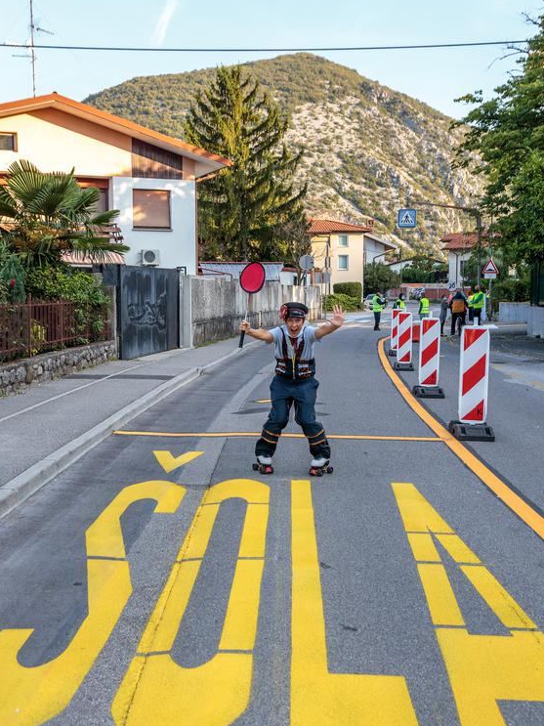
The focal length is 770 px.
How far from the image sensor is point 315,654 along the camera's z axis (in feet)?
11.6

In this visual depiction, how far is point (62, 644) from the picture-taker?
12.2 ft

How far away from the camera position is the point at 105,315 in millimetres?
17127

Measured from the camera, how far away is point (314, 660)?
3.49m

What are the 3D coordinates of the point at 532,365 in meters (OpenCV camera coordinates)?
(6.34, 0.07, 18.81)

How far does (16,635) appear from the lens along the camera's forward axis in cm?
380

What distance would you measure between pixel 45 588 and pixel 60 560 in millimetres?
464

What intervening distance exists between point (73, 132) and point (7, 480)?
2403 cm

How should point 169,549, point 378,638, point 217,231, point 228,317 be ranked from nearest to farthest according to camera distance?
point 378,638 → point 169,549 → point 228,317 → point 217,231

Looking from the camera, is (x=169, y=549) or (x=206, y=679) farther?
(x=169, y=549)

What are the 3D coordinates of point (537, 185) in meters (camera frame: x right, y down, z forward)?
(8.08, -5.41, 23.49)

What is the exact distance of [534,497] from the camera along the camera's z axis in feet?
20.5

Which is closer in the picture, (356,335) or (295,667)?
(295,667)

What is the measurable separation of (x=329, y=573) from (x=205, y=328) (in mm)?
20334

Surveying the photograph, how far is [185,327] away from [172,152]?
10.0m

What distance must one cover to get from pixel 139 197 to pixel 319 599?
2609 centimetres

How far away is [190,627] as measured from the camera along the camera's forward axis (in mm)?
3830

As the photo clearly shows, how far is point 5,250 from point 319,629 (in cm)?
1082

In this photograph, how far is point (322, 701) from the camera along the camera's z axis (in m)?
3.14

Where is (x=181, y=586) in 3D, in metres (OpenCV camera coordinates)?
(-0.52, 1.27, 4.38)

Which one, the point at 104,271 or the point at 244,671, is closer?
the point at 244,671

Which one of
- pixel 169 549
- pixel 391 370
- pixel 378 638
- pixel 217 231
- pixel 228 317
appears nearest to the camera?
pixel 378 638

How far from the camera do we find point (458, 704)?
10.3 feet
